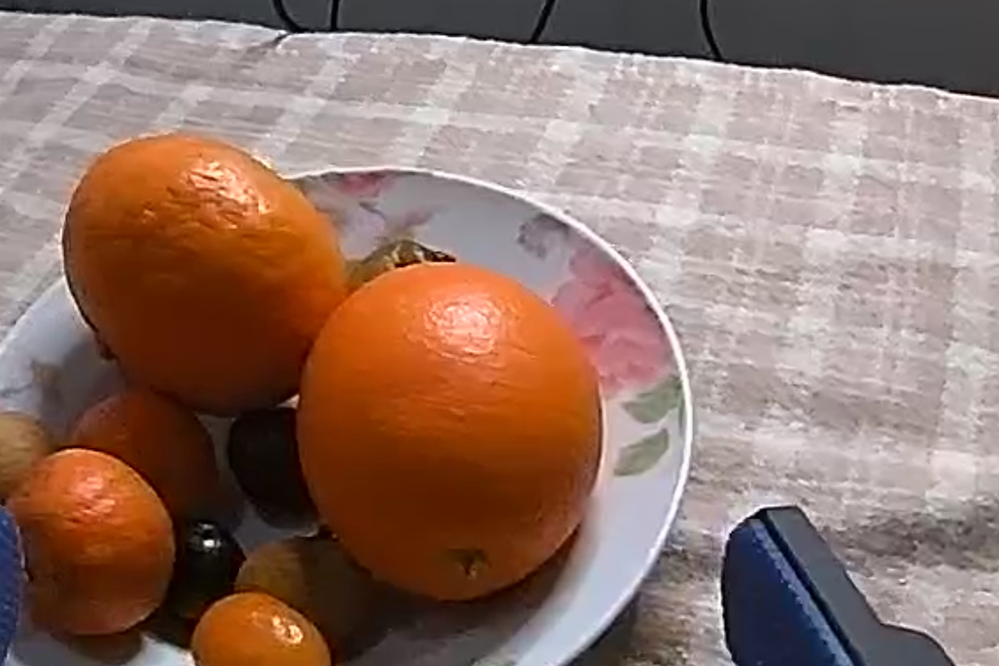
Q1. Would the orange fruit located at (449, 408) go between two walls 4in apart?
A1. Yes.

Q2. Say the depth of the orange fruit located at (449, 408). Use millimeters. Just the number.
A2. 206

